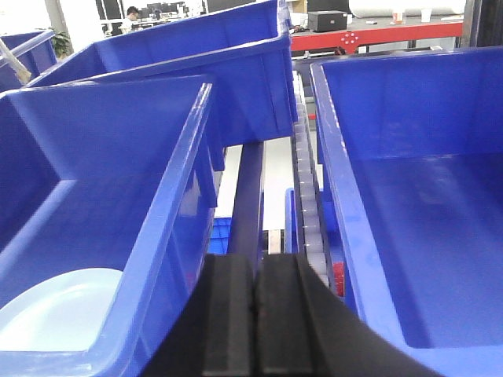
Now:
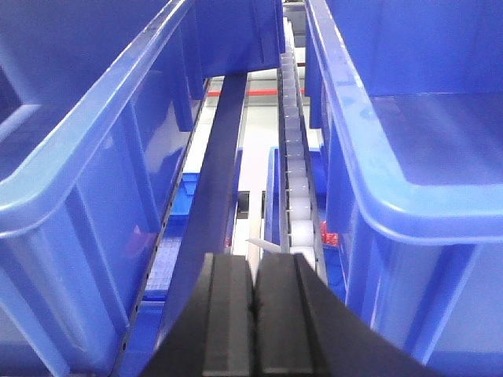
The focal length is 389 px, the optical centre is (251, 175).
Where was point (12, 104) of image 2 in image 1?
[51, 180]
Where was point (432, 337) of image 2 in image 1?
out of view
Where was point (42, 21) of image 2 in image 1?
[78, 110]
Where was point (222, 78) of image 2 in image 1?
[240, 145]
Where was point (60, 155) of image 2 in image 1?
[128, 313]
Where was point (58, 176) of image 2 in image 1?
[128, 335]
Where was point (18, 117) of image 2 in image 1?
[58, 194]
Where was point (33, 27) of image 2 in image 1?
[70, 115]
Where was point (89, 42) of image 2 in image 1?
[120, 126]
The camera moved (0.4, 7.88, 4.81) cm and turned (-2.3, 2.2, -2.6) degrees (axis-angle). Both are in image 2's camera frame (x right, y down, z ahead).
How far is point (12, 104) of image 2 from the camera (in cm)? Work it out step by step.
Match in image 1: (51, 180)
Lens distortion: small
With the camera's turn undone = (51, 180) rotated by (2.3, -2.2, 2.6) degrees = (32, 155)
Disparity in y = 155 - 104 = 51 px
Pixels from centre = 155 - 175 = -20 px
Depth = (focal length * move down - pixels from centre * move ahead) / disparity = (389 * 7.88 - (-20) * 4.81) / 51 = (3065.32 - (-96.2)) / 51 = 3161.52 / 51 = 62.0 cm
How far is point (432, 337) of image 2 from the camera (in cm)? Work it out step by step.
Match in image 1: out of view, so can't triangulate
Estimated depth: about 20.0 cm
